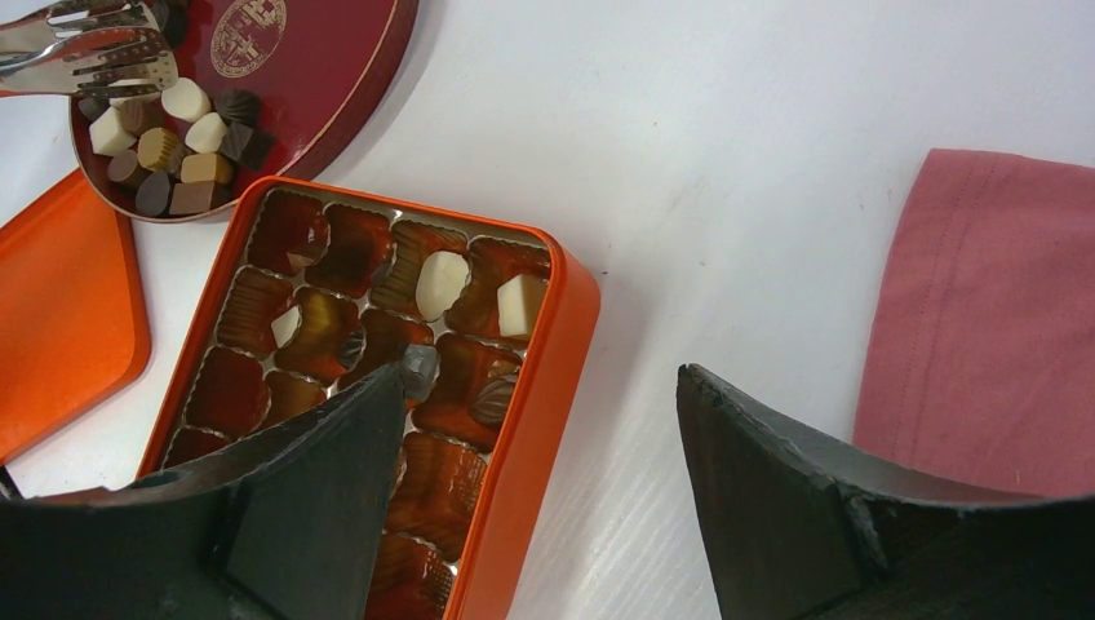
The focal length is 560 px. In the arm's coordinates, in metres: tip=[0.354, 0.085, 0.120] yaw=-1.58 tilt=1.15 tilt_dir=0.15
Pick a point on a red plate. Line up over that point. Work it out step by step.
Red plate: at (309, 52)
Where the gripper would land: (623, 404)
Gap right in the image ≈ -0.200 m
Gap up in the image ≈ 0.234 m
Image right, in the arm's axes = (cos(yaw), sin(yaw)) = (cos(-1.58), sin(-1.58)) = (-0.009, -1.000)
Image up, in the arm's axes = (-sin(yaw), cos(yaw)) = (1.000, -0.009)
Move = gap right · image right + gap up · image up = -0.200 · (-0.009, -1.000) + 0.234 · (1.000, -0.009) = (0.236, 0.198) m
Goal = tip + move = (0.354, 0.085) + (0.236, 0.198) = (0.590, 0.283) m
Length of the move = √(0.236² + 0.198²) = 0.308 m
Lined up to begin with (within 0.02 m)? 0.308 ≥ 0.02, so no
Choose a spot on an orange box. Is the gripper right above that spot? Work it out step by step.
Orange box: at (508, 248)
Where the gripper would land: (623, 404)
Gap right in the image ≈ -0.039 m
Gap up in the image ≈ 0.064 m
Image right, in the arm's axes = (cos(yaw), sin(yaw)) = (cos(-1.58), sin(-1.58)) = (-0.009, -1.000)
Image up, in the arm's axes = (-sin(yaw), cos(yaw)) = (1.000, -0.009)
Move = gap right · image right + gap up · image up = -0.039 · (-0.009, -1.000) + 0.064 · (1.000, -0.009) = (0.064, 0.038) m
Goal = tip + move = (0.354, 0.085) + (0.064, 0.038) = (0.418, 0.123) m
Length of the move = √(0.064² + 0.038²) = 0.074 m
Lined up (within 0.02 m)? 0.074 ≥ 0.02, so no
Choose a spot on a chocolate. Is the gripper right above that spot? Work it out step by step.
Chocolate: at (248, 142)
Where the gripper would land: (623, 404)
Gap right in the image ≈ -0.229 m
Gap up in the image ≈ 0.167 m
Image right, in the arm's axes = (cos(yaw), sin(yaw)) = (cos(-1.58), sin(-1.58)) = (-0.009, -1.000)
Image up, in the arm's axes = (-sin(yaw), cos(yaw)) = (1.000, -0.009)
Move = gap right · image right + gap up · image up = -0.229 · (-0.009, -1.000) + 0.167 · (1.000, -0.009) = (0.169, 0.227) m
Goal = tip + move = (0.354, 0.085) + (0.169, 0.227) = (0.523, 0.312) m
Length of the move = √(0.169² + 0.227²) = 0.283 m
Lined up (within 0.02 m)? 0.283 ≥ 0.02, so no
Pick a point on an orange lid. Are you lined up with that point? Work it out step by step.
Orange lid: at (74, 322)
Where the gripper would land: (623, 404)
Gap right in the image ≈ -0.394 m
Gap up in the image ≈ 0.066 m
Image right, in the arm's axes = (cos(yaw), sin(yaw)) = (cos(-1.58), sin(-1.58)) = (-0.009, -1.000)
Image up, in the arm's axes = (-sin(yaw), cos(yaw)) = (1.000, -0.009)
Move = gap right · image right + gap up · image up = -0.394 · (-0.009, -1.000) + 0.066 · (1.000, -0.009) = (0.070, 0.393) m
Goal = tip + move = (0.354, 0.085) + (0.070, 0.393) = (0.424, 0.478) m
Length of the move = √(0.070² + 0.393²) = 0.399 m
Lined up (within 0.02 m)? 0.399 ≥ 0.02, so no
